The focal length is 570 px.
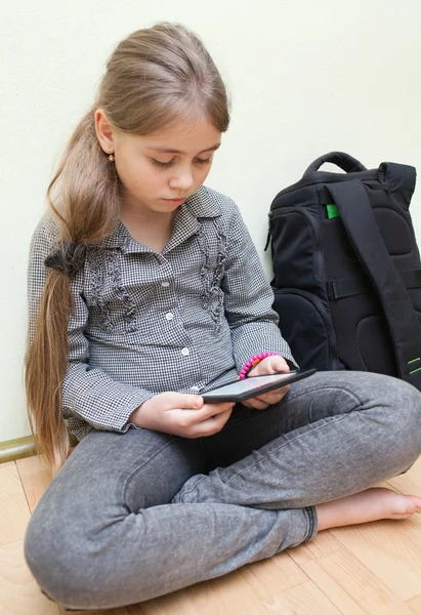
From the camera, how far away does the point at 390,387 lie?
2.72 feet

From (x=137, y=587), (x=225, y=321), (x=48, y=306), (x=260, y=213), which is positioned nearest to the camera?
(x=137, y=587)

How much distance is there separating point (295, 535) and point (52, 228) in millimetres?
554

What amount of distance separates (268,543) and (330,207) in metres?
0.59

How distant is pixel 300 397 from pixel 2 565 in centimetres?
48

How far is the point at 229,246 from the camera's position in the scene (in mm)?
959

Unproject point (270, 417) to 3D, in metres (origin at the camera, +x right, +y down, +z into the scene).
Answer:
(0.09, 0.17, 0.88)

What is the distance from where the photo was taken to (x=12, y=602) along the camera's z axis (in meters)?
0.71

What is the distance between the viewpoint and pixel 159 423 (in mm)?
783

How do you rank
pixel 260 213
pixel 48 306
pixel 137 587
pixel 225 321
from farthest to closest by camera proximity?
1. pixel 260 213
2. pixel 225 321
3. pixel 48 306
4. pixel 137 587

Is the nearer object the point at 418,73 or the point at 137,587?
the point at 137,587

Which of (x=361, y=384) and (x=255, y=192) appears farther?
(x=255, y=192)

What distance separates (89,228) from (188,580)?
0.48 m

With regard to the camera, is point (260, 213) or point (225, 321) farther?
point (260, 213)

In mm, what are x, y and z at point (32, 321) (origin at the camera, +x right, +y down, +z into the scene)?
(-272, 21, 874)

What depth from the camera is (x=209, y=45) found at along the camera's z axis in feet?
3.32

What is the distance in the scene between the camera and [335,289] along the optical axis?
1.02 meters

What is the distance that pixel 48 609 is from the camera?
71cm

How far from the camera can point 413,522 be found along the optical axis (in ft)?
2.73

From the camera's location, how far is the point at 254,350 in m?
0.93

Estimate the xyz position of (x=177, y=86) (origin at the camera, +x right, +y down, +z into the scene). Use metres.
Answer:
(-0.04, -0.28, 0.73)

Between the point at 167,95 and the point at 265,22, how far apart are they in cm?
44

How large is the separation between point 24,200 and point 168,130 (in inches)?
13.4
